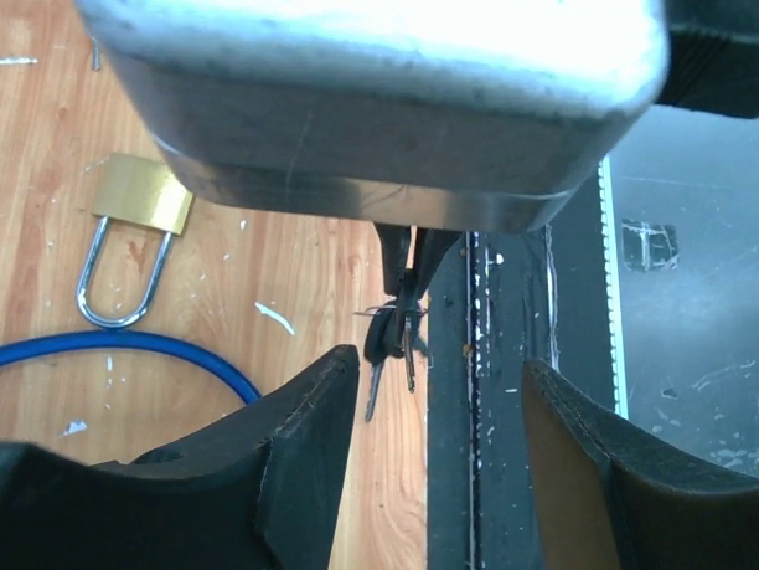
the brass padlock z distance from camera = 0.353 m
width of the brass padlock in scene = 0.047 m
